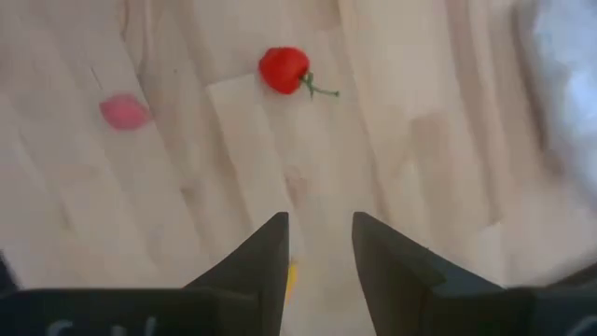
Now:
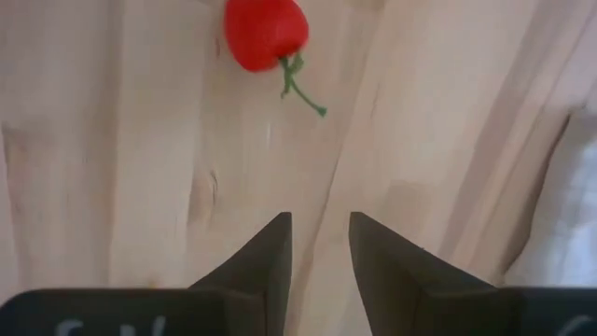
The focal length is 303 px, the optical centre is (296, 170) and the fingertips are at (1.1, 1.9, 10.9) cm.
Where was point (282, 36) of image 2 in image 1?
[295, 67]
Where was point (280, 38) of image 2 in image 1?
[294, 68]
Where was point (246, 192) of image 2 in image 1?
[319, 169]
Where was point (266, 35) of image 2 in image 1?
[288, 69]
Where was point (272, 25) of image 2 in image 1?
[286, 64]
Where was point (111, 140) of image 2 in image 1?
[231, 170]
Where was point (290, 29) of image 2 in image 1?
[297, 61]
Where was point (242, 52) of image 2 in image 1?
[278, 86]
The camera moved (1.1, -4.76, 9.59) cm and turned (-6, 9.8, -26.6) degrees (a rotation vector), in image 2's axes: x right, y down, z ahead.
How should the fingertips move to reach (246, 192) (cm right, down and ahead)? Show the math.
In image 1: (319, 169)
Lens distortion: small
Without the rotation = (319, 169) rotated by (6, -9.8, 26.6) degrees = (274, 137)
Shift in y = 137 - 192 = -55 px
Pixels from centre = 137 - 170 = -33 px
Depth = (focal length * move down - pixels from centre * move ahead) / shift = (303 * (-4.76) - (-33) * 9.59) / (-55) = (-1442.28 - (-316.47)) / (-55) = -1125.81 / (-55) = 20.5 cm
Right of the camera = (x - centre x) * depth / focal length = (246 - 296) * 20.5 / 303 = -3.4 cm
Down from the camera = (y - centre y) * depth / focal length = (192 - 170) * 20.5 / 303 = 1.5 cm
Offset = (right, down, depth) - fingertips = (-3.4, 1.5, 20.5) - (1.1, 1.9, 10.9) = (-4.5, -0.4, 9.6) cm
Between the fingers? no
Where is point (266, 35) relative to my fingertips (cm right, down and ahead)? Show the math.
In image 1: (288, 69)
Lens distortion: small
Without the rotation = (288, 69) rotated by (6, -9.8, 26.6) degrees = (292, 28)
Shift in x = 292 - 266 = 26 px
Pixels from centre = 292 - 296 = -4 px
Depth = (focal length * move right - pixels from centre * move ahead) / shift = (303 * 1.1 - (-4) * 9.59) / 26 = (333.3 - (-38.36)) / 26 = 371.66 / 26 = 14.3 cm
Right of the camera = (x - centre x) * depth / focal length = (266 - 296) * 14.3 / 303 = -1.4 cm
Down from the camera = (y - centre y) * depth / focal length = (35 - 170) * 14.3 / 303 = -6.4 cm
Offset = (right, down, depth) - fingertips = (-1.4, -6.4, 14.3) - (1.1, 1.9, 10.9) = (-2.5, -8.3, 3.4) cm
Between the fingers? no
